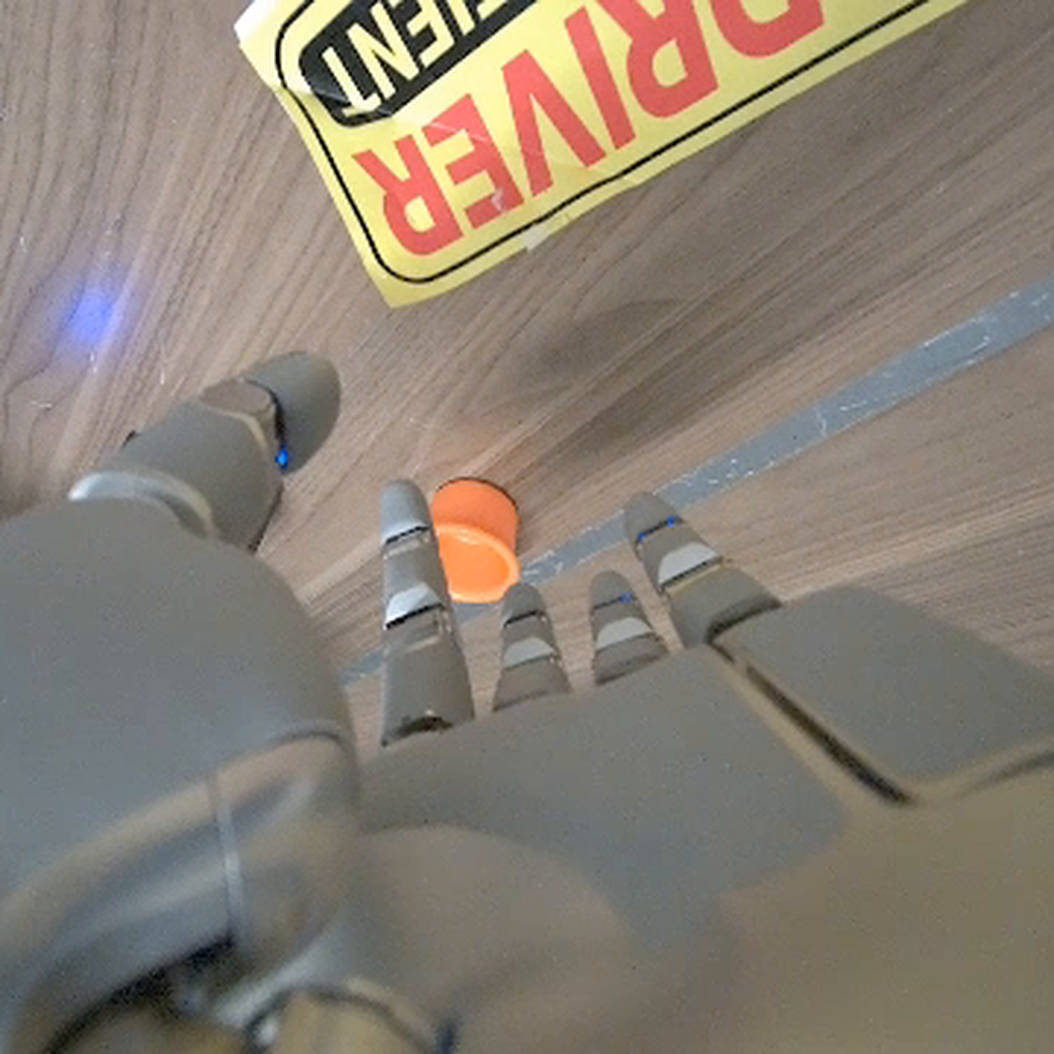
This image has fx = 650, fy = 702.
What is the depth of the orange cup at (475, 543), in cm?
32.5
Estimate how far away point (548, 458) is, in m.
0.320
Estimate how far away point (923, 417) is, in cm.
25.9
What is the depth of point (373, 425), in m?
0.331
